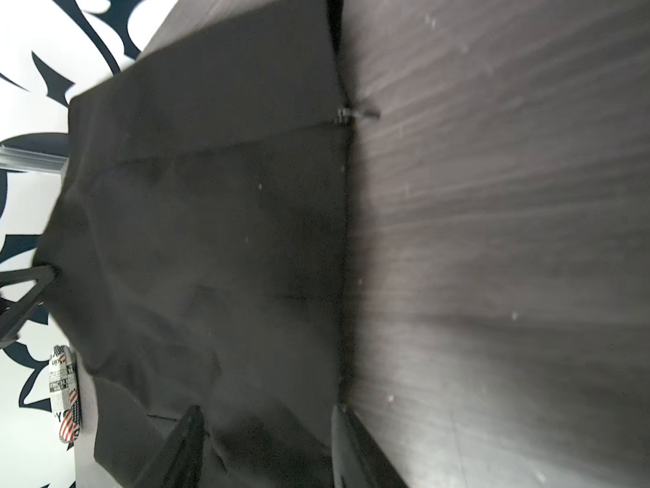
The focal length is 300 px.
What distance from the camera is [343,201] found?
138mm

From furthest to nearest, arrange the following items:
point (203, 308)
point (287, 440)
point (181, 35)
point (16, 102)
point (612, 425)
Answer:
point (16, 102)
point (181, 35)
point (203, 308)
point (287, 440)
point (612, 425)

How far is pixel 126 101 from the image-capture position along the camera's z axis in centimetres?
22.0

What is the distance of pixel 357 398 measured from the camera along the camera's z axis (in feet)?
0.46

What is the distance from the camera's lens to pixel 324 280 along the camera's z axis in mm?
139

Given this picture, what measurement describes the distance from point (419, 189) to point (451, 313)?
0.04 meters

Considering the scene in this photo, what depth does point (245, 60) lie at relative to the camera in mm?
158

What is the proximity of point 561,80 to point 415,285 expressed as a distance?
72 millimetres

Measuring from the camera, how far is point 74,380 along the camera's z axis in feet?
1.53

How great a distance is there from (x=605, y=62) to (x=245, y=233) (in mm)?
133

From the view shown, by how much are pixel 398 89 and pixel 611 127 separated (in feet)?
0.21

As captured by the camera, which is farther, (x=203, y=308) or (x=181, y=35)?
(x=181, y=35)

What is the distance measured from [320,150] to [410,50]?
0.05 meters

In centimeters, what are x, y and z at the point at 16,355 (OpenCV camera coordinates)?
(-62.6, 21.3, 49.5)

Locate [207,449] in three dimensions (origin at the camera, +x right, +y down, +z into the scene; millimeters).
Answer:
(-71, 117, 168)

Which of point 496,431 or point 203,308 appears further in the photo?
point 203,308

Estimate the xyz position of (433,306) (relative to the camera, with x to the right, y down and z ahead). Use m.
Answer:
(0.039, 0.022, 0.121)

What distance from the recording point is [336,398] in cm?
13.7

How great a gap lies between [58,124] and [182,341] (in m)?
0.52

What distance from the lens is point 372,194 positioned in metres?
0.14

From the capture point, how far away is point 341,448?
8.4 cm

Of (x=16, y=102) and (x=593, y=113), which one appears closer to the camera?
(x=593, y=113)

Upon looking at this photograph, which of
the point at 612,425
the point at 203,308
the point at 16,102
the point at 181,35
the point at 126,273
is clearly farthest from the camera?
the point at 16,102
